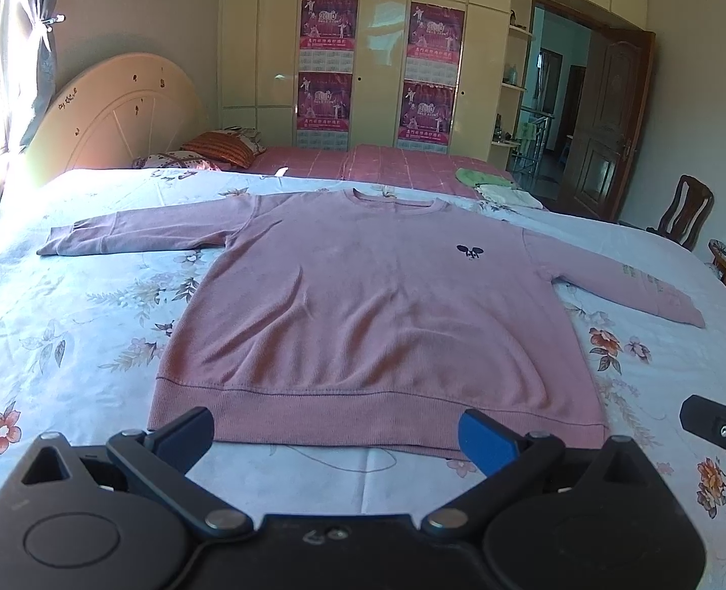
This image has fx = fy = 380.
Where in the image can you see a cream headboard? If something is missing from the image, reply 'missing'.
(121,116)
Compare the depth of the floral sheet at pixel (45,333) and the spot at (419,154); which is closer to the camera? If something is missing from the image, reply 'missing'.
the floral sheet at pixel (45,333)
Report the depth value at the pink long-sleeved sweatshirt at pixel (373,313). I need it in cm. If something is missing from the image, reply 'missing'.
42 cm
